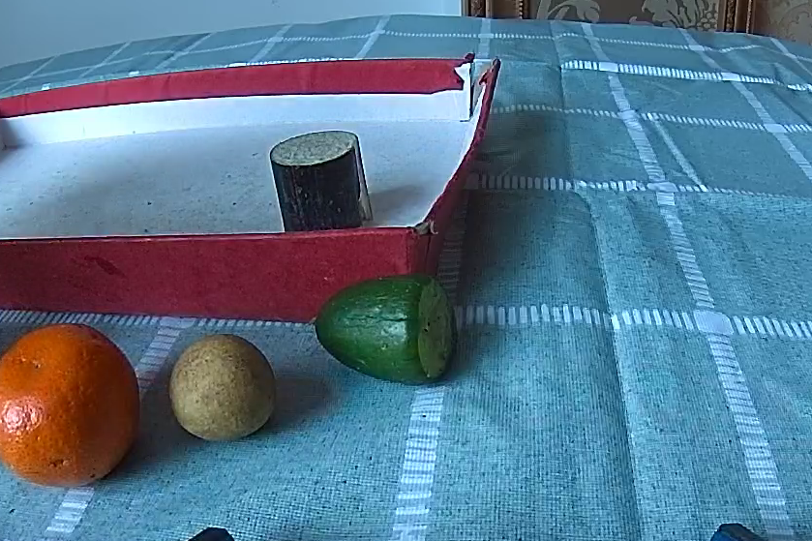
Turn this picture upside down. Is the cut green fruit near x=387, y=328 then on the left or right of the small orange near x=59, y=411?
left
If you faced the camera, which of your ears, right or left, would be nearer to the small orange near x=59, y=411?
right
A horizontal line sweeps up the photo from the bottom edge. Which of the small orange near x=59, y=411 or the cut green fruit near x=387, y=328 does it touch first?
the small orange
